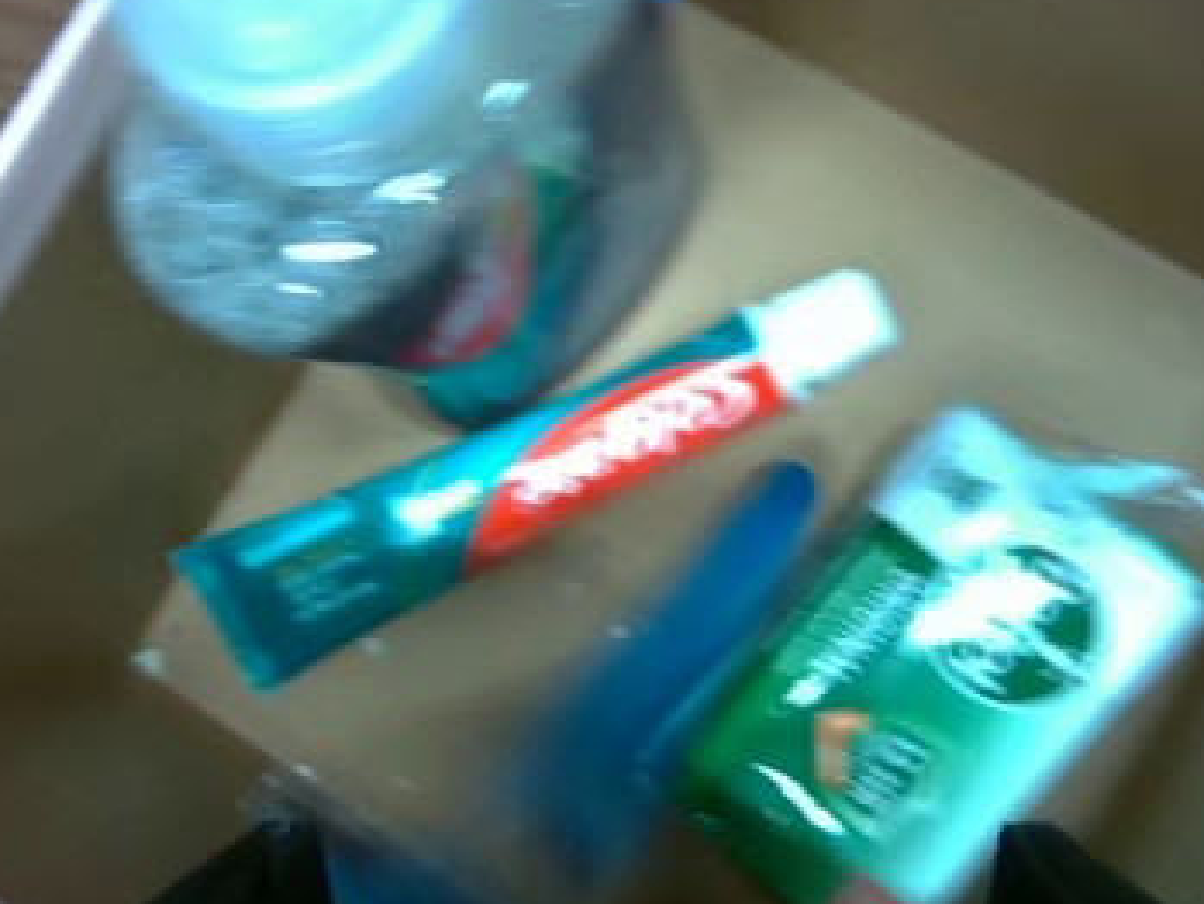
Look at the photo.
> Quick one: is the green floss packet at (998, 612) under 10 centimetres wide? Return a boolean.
true
